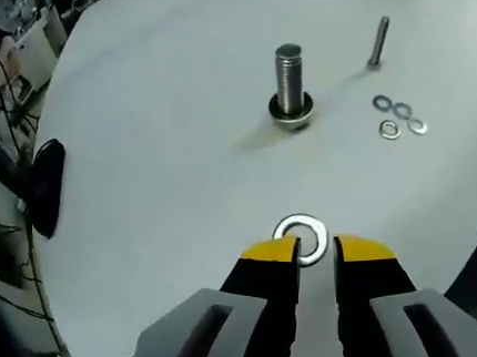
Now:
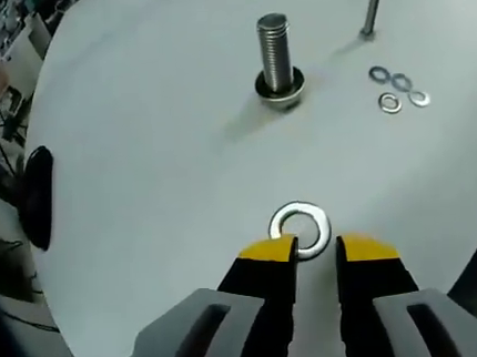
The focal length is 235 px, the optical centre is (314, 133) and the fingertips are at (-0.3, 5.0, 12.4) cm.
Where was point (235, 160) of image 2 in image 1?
[245, 173]
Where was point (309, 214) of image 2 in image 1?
[309, 226]
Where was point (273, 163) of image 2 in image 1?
[280, 178]
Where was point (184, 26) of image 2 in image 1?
[202, 41]
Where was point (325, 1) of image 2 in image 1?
[337, 29]
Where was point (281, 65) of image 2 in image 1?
[293, 91]
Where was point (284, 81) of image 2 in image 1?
[295, 105]
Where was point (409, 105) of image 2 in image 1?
[408, 133]
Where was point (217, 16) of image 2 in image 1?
[234, 35]
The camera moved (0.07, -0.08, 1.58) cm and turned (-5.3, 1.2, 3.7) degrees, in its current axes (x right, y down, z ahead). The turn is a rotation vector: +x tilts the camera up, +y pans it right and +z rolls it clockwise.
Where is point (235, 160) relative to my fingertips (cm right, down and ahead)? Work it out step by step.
Same point in image 1: (245, 173)
Lens distortion: small
Without the rotation = (245, 173) rotated by (5.3, -1.2, -3.7) degrees = (243, 156)
Disparity in x = 243 - 235 = 8 px, too small to triangulate
Depth ≈ 15.2 cm
Right of the camera ≈ -5.3 cm
Down from the camera ≈ 1.8 cm
From the fingertips = (right, down, depth) - fingertips = (-5.3, 1.8, 15.2) - (-0.3, 5.0, 12.4) = (-5.0, -3.2, 2.8) cm
Is that point where the fingertips would close? no
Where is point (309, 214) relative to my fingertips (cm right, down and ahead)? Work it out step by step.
Same point in image 1: (309, 226)
Lens distortion: too large to triangulate
Depth ≈ 13.6 cm
Right of the camera ≈ -0.3 cm
Down from the camera ≈ 4.9 cm
From the fingertips = (right, down, depth) - fingertips = (-0.3, 4.9, 13.6) - (-0.3, 5.0, 12.4) = (0.0, -0.1, 1.2) cm
Is that point where the fingertips would close? maybe
